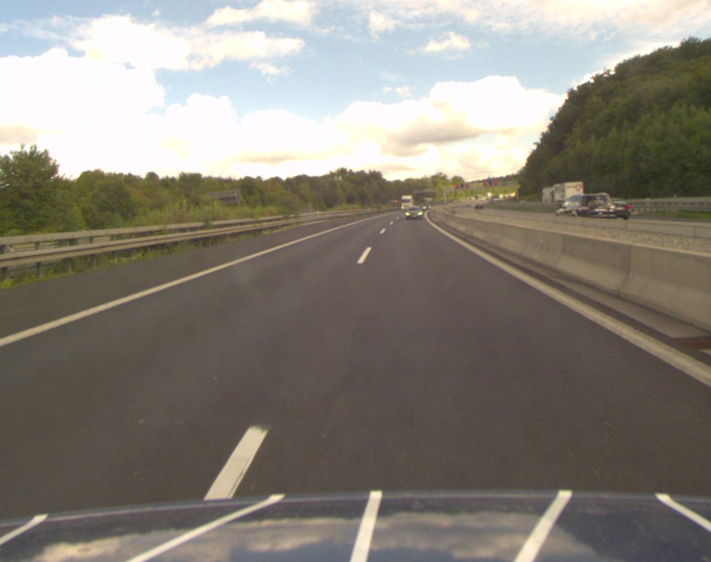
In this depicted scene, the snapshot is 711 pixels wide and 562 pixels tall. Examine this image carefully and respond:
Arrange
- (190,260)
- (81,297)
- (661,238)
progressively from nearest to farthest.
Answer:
(81,297) → (661,238) → (190,260)

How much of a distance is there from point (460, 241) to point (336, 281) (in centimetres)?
1210

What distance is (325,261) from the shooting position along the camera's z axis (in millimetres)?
16896

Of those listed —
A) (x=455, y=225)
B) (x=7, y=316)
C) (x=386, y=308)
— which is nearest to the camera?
(x=386, y=308)

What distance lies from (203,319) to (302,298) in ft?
7.22

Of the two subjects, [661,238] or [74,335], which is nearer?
[74,335]

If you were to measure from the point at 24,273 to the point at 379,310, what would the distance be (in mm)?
12078

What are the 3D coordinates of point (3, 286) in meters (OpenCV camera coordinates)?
(-9.26, 0.07, 15.29)

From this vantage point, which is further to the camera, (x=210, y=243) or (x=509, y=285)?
(x=210, y=243)

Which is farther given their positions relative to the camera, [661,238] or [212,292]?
[661,238]

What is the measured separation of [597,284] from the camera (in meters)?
9.86

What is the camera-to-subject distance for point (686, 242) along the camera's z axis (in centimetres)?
1145

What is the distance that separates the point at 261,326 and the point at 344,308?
1670 millimetres

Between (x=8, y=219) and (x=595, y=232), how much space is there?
4679cm

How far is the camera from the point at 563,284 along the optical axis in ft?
37.0

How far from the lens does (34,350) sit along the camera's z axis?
7.44 metres

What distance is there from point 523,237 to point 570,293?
20.3 ft

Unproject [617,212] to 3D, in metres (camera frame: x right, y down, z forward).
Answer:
(10.86, -2.85, 22.46)

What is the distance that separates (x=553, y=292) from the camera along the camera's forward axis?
10.1m

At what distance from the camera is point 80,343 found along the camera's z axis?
7681 millimetres

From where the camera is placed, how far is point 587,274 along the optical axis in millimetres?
10537

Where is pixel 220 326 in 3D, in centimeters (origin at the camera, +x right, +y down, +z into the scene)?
(-197, 63, 845)

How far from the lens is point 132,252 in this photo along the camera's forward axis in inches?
850
